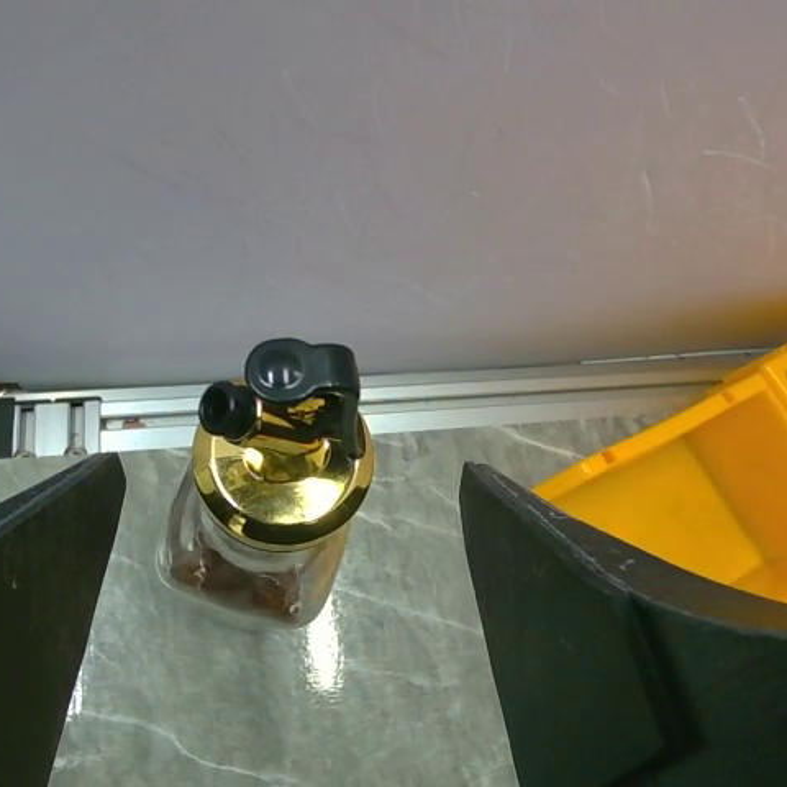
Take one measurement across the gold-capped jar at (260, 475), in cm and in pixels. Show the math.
Actual size: about 3.3 cm
Edges: (193, 457), (362, 502)
Size in pixels = sqrt((362 - 193)^2 + (502 - 457)^2) = 175 px
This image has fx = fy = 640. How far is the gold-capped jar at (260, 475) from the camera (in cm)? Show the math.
Depth = focal length * actual size / size in pixels = 640 * 3.3 / 175 = 12.1 cm
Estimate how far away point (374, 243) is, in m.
0.303
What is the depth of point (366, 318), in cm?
37.6
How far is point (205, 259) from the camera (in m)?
0.304
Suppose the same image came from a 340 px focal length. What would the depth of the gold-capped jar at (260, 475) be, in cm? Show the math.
Depth = focal length * actual size / size in pixels = 340 * 3.3 / 175 = 6.4 cm
